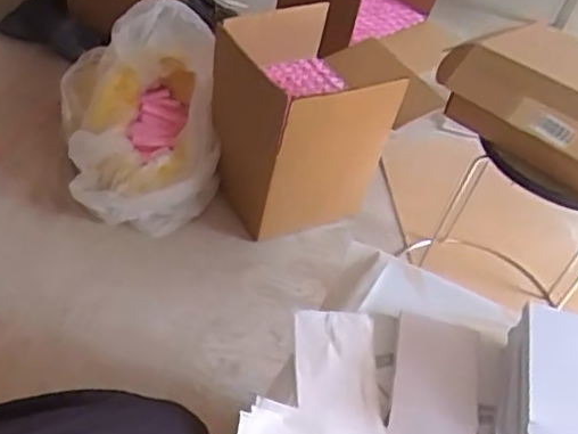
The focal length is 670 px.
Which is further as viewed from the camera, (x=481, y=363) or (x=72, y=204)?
(x=72, y=204)

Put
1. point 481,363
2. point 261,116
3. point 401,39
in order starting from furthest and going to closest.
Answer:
1. point 401,39
2. point 261,116
3. point 481,363

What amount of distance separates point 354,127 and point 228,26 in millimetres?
314

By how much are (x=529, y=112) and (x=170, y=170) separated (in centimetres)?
69.4

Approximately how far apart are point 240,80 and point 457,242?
2.002ft

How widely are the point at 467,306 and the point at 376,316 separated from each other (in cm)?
11.9

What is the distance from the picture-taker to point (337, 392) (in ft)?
2.37

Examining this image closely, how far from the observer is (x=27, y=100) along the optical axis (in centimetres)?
167.6

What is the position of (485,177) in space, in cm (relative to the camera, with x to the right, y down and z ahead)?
(39.7, -8.2, 149.2)

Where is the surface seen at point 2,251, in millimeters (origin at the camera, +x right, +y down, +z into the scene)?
(-652, 78, 1450)

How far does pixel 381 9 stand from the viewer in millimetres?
1700

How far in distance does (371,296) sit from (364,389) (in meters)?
0.13

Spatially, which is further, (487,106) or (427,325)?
(487,106)

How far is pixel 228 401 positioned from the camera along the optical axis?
1238 millimetres

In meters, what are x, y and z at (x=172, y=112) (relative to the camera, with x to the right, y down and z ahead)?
(-0.274, -0.247, 1.558)

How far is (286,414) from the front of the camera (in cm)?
68.8

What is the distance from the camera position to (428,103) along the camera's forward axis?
139.9 centimetres

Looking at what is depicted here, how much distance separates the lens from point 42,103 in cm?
162.9

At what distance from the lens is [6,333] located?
1205 mm

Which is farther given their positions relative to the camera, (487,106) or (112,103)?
(112,103)

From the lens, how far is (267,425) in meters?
0.67

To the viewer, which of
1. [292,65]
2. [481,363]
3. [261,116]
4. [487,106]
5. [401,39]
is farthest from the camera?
[401,39]

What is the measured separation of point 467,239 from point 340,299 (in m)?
0.80
